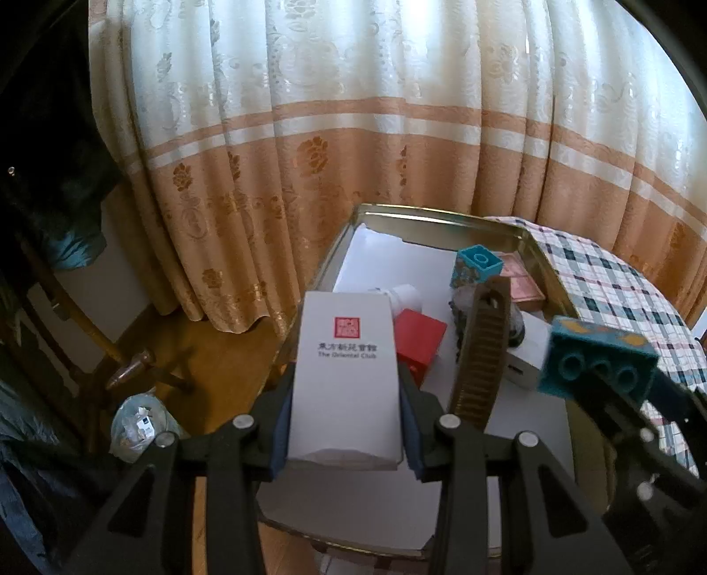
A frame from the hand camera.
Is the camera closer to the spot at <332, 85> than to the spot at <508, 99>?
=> nope
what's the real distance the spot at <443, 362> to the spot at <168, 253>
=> 0.934 meters
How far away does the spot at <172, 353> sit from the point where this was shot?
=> 0.929 meters
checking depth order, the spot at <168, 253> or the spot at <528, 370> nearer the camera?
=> the spot at <528, 370>
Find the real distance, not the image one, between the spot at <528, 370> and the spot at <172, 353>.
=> 1.151 meters
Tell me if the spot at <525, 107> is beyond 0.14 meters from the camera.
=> yep
